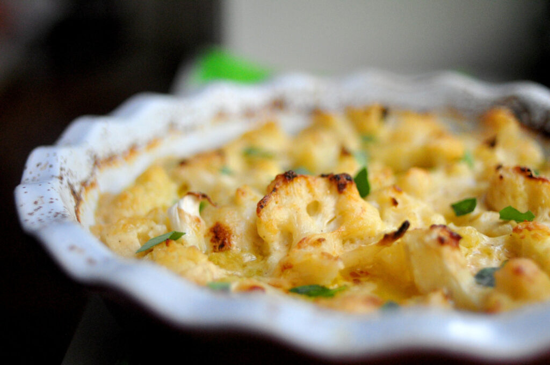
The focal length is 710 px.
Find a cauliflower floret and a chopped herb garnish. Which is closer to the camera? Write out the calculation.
Cauliflower floret: at (313, 214), depth ≈ 24.9 cm
Chopped herb garnish: at (316, 291), depth ≈ 22.1 cm
Compare the depths: 22.1 < 24.9
Closer: chopped herb garnish
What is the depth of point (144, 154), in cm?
32.1
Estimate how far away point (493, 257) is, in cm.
23.3
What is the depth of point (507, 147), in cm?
32.1
